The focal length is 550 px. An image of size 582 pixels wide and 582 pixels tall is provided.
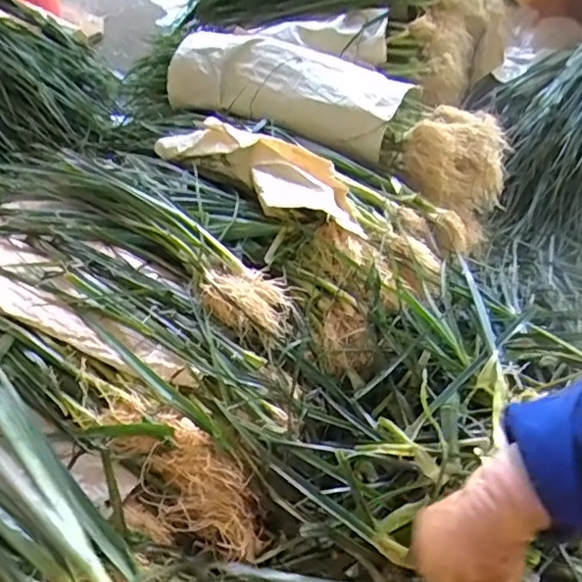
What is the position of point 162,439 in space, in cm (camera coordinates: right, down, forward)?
(-14.5, 16.7, 61.6)

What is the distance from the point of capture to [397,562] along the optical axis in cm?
64.1

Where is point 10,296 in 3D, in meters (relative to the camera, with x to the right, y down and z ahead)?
(-0.376, 0.007, 0.732)

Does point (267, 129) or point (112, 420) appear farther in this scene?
point (267, 129)

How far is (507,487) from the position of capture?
41.4 centimetres

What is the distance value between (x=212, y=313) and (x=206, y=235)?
5.42 inches

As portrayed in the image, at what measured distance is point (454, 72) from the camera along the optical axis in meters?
1.23

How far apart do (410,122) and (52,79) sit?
2.976 ft

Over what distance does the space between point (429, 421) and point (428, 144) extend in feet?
1.92

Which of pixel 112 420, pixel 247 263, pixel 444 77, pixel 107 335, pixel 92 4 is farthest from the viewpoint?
pixel 92 4

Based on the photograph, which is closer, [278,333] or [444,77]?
[278,333]

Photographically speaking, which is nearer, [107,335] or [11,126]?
[107,335]

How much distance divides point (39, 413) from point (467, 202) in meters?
0.90

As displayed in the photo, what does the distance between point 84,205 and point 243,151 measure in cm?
27.9

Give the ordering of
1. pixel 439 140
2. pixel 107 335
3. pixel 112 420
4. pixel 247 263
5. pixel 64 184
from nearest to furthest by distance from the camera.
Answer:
pixel 112 420
pixel 107 335
pixel 247 263
pixel 64 184
pixel 439 140

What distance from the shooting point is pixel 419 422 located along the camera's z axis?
2.363ft

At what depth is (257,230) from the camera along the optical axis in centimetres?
86.6

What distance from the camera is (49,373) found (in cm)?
66.4

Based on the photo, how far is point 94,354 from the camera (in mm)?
682

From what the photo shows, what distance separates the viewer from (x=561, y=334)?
0.85 m

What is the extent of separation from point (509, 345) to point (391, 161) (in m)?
0.48

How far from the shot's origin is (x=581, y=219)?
1.30 m

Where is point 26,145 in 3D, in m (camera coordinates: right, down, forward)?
(-0.636, -0.350, 1.315)
